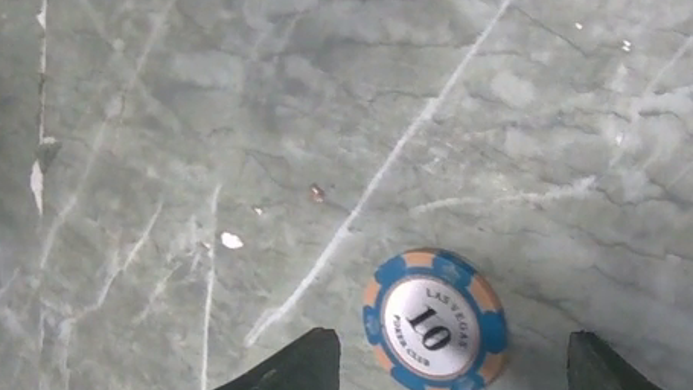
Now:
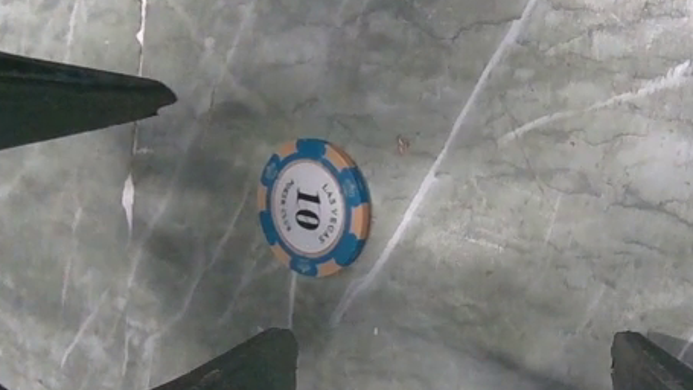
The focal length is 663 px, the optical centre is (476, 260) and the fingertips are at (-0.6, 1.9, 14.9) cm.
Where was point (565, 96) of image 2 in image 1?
[476, 183]
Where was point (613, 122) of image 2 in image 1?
[519, 217]
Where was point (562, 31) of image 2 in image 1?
[478, 119]
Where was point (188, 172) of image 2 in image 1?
[98, 172]
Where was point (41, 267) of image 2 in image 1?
out of view
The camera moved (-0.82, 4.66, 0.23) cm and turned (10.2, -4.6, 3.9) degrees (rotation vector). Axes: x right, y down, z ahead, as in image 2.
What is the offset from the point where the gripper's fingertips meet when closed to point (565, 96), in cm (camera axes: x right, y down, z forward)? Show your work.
Same point in image 1: (476, 183)
Lens distortion: small
Corrected for the turn = (476, 183) rotated by (-10.2, 4.6, -3.9) degrees = (528, 300)
Shift in y = 300 - 96 = 204 px
Pixels from centre = 300 - 260 = 40 px
Depth = (focal length × move down - pixels from centre × move ahead) / shift = (663 × 4.66 - 40 × 0.23) / 204 = (3089.58 - 9.2) / 204 = 3080.38 / 204 = 15.1 cm
Right of the camera = (x - centre x) × depth / focal length = (565 - 476) × 15.1 / 663 = 2.0 cm
Down from the camera = (y - centre y) × depth / focal length = (96 - 260) × 15.1 / 663 = -3.7 cm
Offset = (right, down, depth) - fingertips = (2.0, -3.7, 15.1) - (-0.6, 1.9, 14.9) = (2.6, -5.6, 0.2) cm
Between the fingers? no
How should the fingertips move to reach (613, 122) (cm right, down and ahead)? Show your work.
Same point in image 1: (519, 217)
Lens distortion: small
Corrected for the turn = (519, 217) rotated by (-10.2, 4.6, -3.9) degrees = (574, 331)
Shift in y = 331 - 122 = 209 px
Pixels from centre = 331 - 260 = 71 px
Depth = (focal length × move down - pixels from centre × move ahead) / shift = (663 × 4.66 - 71 × 0.23) / 209 = (3089.58 - 16.33) / 209 = 3073.25 / 209 = 14.7 cm
Right of the camera = (x - centre x) × depth / focal length = (613 - 476) × 14.7 / 663 = 3.0 cm
Down from the camera = (y - centre y) × depth / focal length = (122 - 260) × 14.7 / 663 = -3.1 cm
Offset = (right, down, depth) - fingertips = (3.0, -3.1, 14.7) - (-0.6, 1.9, 14.9) = (3.6, -5.0, -0.2) cm
Between the fingers? no
